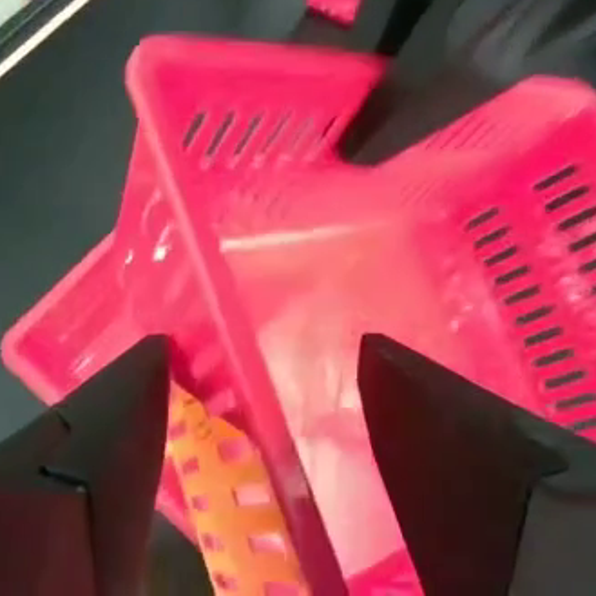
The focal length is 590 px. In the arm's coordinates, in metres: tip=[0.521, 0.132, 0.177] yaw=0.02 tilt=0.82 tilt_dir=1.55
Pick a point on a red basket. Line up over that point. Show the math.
Red basket: pixel (499, 250)
Spot straight below the gripper: (234, 483)
Offset right in the image ≈ 0.097 m
Offset up in the image ≈ 0.075 m
Image right, in the arm's axes = (cos(yaw), sin(yaw)) = (cos(0.02), sin(0.02)) = (1.000, 0.020)
Image up, in the arm's axes = (-sin(yaw), cos(yaw)) = (-0.020, 1.000)
Move = offset right * image right + offset up * image up = 0.097 * (1.000, 0.020) + 0.075 * (-0.020, 1.000) = (0.096, 0.077) m
Target = tip + move = (0.521, 0.132) + (0.096, 0.077) = (0.617, 0.209) m
Distance to move = sqrt(0.096^2 + 0.077^2) = 0.123 m
Lined up before moving (within 0.02 m)? 0.123 >= 0.02, so no
